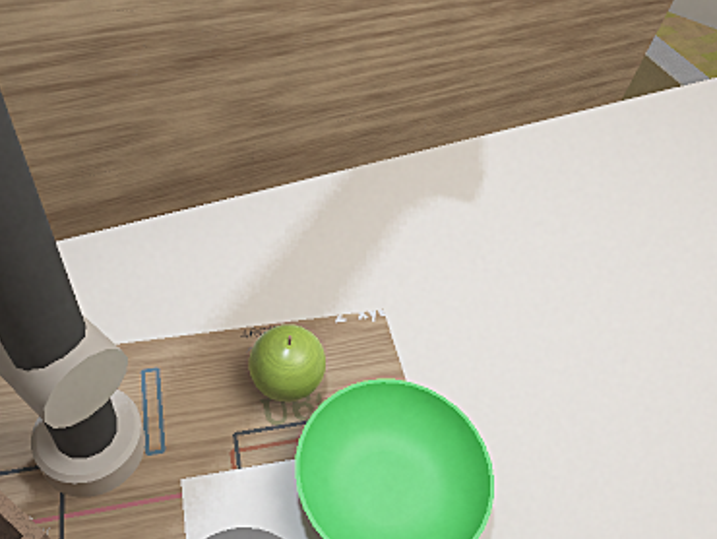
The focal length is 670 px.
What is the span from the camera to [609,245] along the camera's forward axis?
0.72 metres

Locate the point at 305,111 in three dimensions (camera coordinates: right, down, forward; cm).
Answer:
(-7.4, -21.6, 91.6)

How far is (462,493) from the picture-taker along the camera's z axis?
51.3 cm

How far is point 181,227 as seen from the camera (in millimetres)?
664

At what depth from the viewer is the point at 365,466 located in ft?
1.73

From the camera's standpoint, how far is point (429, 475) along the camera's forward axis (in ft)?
1.74

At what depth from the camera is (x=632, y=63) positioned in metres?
1.18

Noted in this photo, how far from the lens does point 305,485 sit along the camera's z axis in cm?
48.7

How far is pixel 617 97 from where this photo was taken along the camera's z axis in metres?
1.24

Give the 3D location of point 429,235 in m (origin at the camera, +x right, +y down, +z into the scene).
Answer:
(0.073, -0.035, 0.700)

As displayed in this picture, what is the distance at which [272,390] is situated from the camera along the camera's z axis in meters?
0.53
